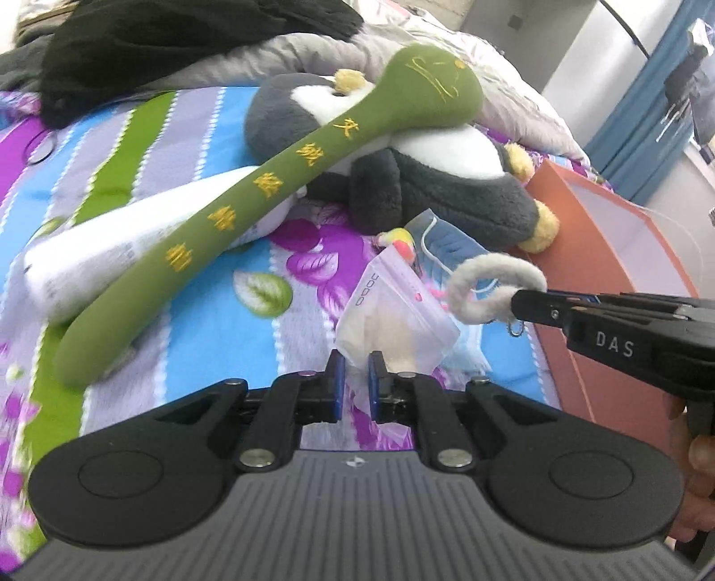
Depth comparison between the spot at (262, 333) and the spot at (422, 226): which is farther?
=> spot at (422, 226)
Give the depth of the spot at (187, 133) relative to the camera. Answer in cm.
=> 31
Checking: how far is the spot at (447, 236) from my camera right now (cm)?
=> 28
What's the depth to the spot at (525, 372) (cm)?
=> 27
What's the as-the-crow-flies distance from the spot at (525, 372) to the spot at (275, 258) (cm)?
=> 24
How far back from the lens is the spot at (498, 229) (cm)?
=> 27
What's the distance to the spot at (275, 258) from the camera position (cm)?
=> 26
